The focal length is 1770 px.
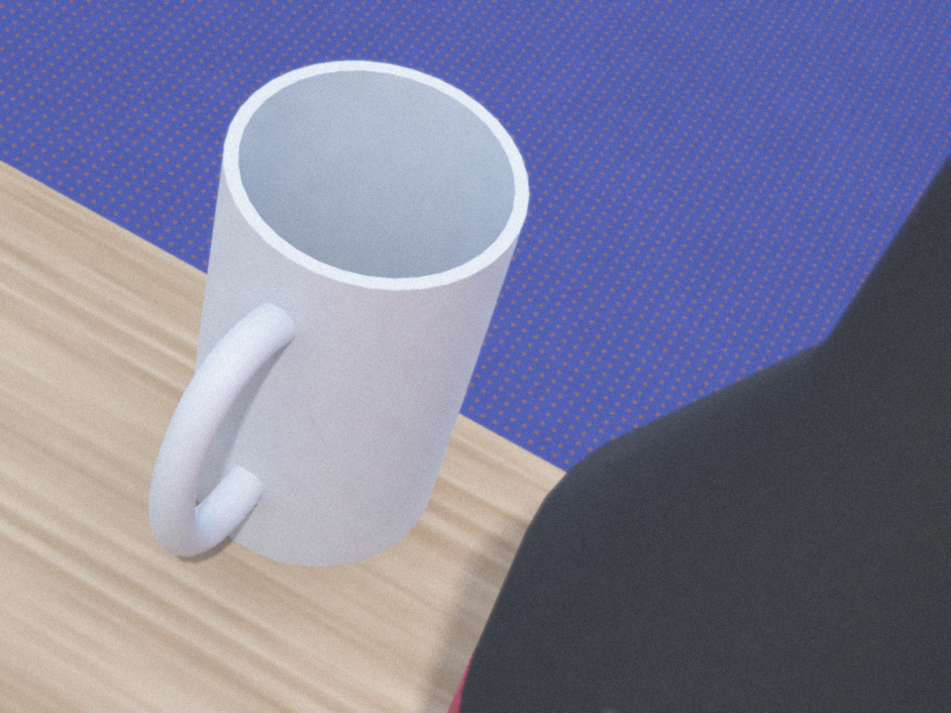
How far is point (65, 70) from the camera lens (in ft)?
5.521

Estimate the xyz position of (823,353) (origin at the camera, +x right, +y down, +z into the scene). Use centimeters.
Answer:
(3.8, 0.0, 19.4)

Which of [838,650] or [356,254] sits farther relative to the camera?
[356,254]

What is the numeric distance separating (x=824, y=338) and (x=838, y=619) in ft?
4.948

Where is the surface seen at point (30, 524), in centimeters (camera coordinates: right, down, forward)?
(-11.0, 4.1, 43.6)

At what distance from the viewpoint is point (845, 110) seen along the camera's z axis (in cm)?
187.7

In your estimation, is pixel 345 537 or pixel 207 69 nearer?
pixel 345 537

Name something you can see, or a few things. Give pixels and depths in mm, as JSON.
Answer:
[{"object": "mug", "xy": [328, 333], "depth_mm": 371}]

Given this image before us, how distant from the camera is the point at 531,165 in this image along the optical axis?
1.733 metres

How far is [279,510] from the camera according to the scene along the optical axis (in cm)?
42.7

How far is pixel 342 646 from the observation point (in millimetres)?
434

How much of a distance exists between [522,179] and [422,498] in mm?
100

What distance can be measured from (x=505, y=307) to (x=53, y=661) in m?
1.213

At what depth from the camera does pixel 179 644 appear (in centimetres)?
42.5

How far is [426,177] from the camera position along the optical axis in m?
0.418

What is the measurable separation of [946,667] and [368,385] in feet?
0.672

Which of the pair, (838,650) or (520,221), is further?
(520,221)

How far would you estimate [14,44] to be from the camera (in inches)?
66.54
